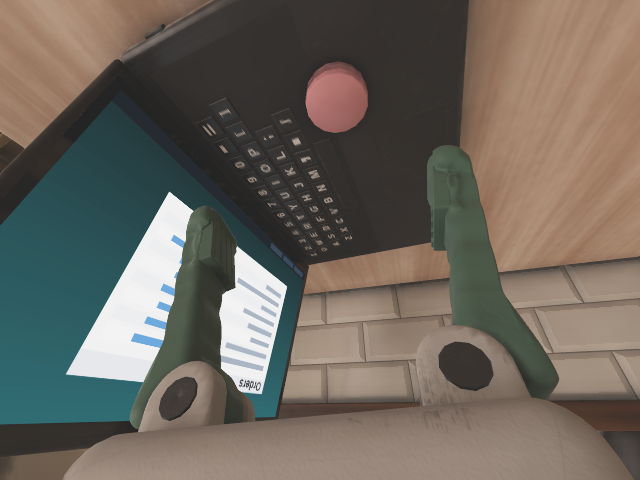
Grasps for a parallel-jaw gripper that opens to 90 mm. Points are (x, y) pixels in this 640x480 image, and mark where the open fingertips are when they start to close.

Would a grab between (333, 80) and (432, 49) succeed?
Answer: No

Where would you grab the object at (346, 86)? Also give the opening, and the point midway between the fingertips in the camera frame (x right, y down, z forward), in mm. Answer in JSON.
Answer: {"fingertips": [[292, 98], [382, 87]], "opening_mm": 66, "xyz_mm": [12, -107, 195]}

